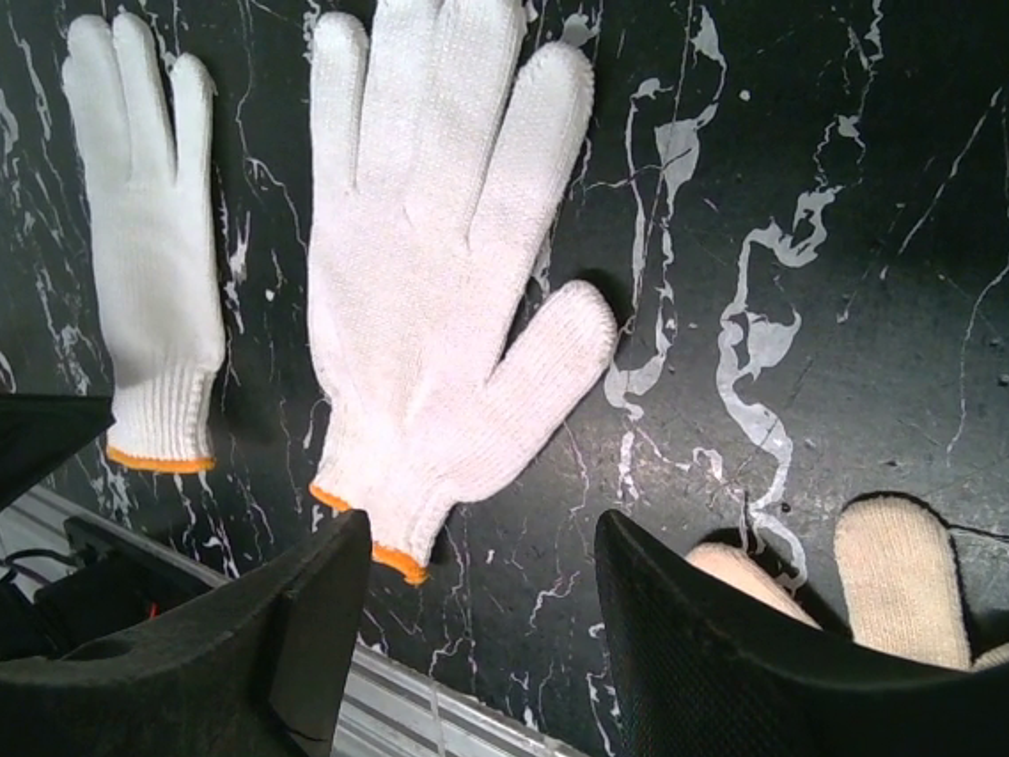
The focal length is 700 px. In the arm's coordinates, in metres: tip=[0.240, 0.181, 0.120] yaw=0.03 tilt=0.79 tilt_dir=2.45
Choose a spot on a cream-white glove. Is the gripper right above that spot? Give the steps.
Cream-white glove: pixel (440, 194)
Where the gripper would land: (681, 398)
Gap right in the picture ≈ -0.093 m
Gap up in the picture ≈ 0.061 m
Picture right, in the arm's axes = (cos(yaw), sin(yaw)) = (cos(0.03), sin(0.03)) = (1.000, 0.030)
Picture up, in the arm's axes = (-sin(yaw), cos(yaw)) = (-0.030, 1.000)
Move = gap right * picture right + gap up * picture up = -0.093 * (1.000, 0.030) + 0.061 * (-0.030, 1.000) = (-0.095, 0.058) m
Goal = tip + move = (0.240, 0.181) + (-0.095, 0.058) = (0.145, 0.239) m
Length of the move = sqrt((-0.095)^2 + 0.058^2) = 0.111 m
Lined up (within 0.02 m)? 0.111 >= 0.02, so no
